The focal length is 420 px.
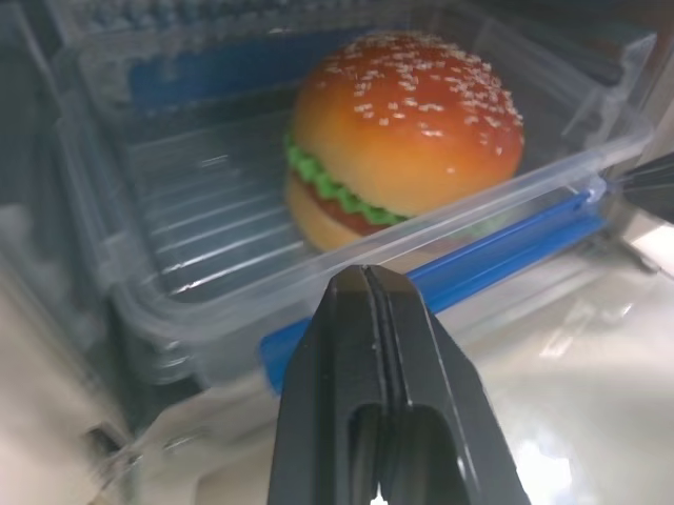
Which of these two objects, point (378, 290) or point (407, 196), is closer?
point (378, 290)

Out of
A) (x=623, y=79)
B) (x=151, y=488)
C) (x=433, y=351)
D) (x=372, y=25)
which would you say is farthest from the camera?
(x=372, y=25)

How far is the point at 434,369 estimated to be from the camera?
0.209 ft

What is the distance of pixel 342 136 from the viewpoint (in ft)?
0.569

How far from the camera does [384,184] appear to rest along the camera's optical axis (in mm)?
170

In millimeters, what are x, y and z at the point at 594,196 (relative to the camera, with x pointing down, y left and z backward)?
(-26, -116, -186)

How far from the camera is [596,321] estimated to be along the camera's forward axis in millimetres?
202

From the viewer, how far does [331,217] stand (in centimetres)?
19.0

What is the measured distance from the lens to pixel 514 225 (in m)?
0.170

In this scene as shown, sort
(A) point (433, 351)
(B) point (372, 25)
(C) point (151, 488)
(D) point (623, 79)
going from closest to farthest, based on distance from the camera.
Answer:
(A) point (433, 351), (C) point (151, 488), (D) point (623, 79), (B) point (372, 25)

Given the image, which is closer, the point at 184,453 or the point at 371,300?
the point at 371,300

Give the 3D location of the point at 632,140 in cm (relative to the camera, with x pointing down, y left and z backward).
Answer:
(-5.0, -13.0, -18.1)

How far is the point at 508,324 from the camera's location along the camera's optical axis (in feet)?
0.647

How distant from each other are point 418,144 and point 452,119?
0.019m

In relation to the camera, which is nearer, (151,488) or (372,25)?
(151,488)

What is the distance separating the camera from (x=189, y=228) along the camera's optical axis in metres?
0.213

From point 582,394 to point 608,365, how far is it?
2.2 cm

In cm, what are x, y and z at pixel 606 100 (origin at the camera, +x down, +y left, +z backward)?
(-7.5, -13.0, -19.9)

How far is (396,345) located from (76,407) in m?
0.110

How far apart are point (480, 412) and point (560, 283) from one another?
0.569 ft

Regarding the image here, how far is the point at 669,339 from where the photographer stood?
195mm

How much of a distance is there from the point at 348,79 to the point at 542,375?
0.509 ft

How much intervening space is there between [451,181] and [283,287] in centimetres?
8.9
